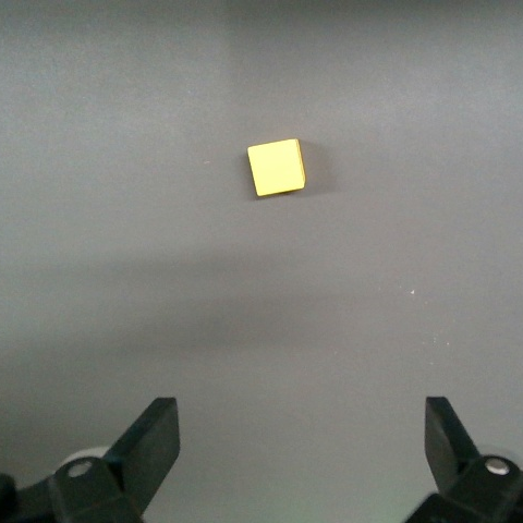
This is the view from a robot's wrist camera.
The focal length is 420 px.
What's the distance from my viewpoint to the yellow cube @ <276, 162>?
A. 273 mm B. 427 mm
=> B
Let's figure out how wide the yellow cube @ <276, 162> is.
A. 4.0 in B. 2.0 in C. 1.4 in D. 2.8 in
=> B
